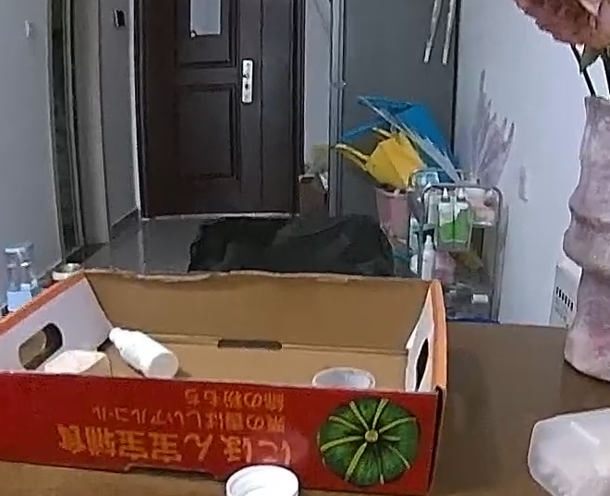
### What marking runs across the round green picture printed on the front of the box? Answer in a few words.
Yellowish radiating stripes

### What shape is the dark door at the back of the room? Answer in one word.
Rectangular

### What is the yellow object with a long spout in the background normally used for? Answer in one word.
Watering

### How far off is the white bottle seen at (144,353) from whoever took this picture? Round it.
0.6 m

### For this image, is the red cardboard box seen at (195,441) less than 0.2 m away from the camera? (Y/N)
N

